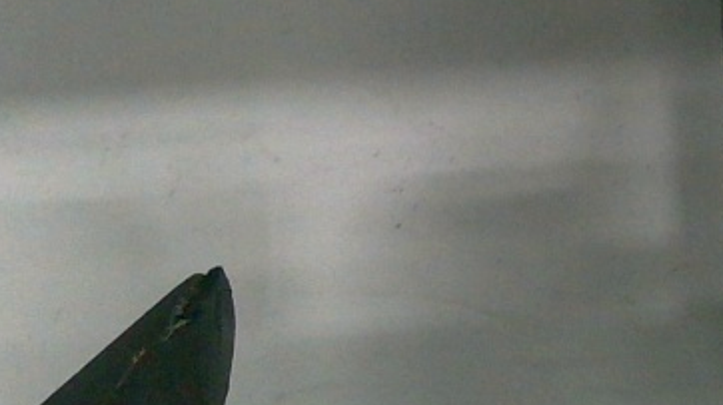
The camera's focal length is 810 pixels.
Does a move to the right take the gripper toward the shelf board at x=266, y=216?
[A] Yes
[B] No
[B]

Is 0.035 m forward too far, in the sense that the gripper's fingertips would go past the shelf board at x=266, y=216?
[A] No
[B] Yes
[B]

